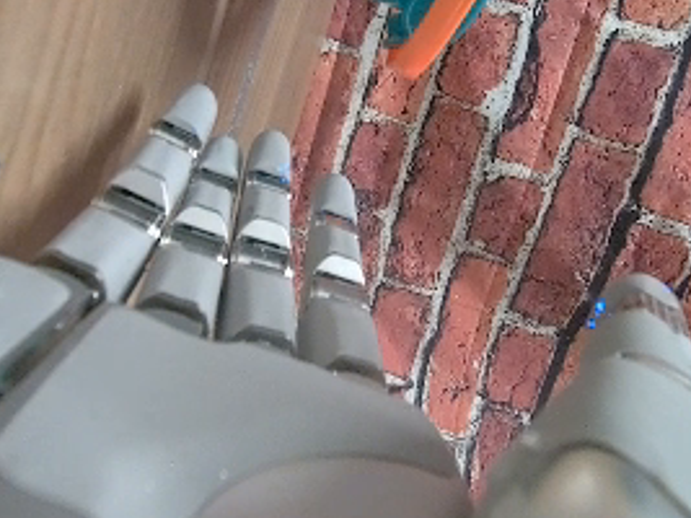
Measured from the camera, the farther of the spot at x=477, y=244 and the spot at x=645, y=16 is the spot at x=477, y=244.
The camera sees the spot at x=428, y=407 at a depth of 64.2 cm.
The distance from the spot at x=513, y=115 to the spot at x=591, y=229 is 12.5 cm.
